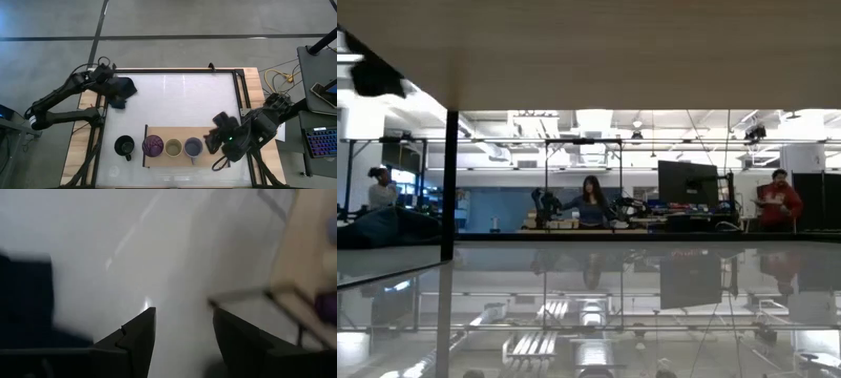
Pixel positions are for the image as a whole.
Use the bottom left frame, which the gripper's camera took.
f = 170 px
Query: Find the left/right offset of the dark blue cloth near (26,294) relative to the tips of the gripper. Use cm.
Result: left by 21.4 cm
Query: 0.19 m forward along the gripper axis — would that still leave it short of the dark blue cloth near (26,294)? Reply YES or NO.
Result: NO
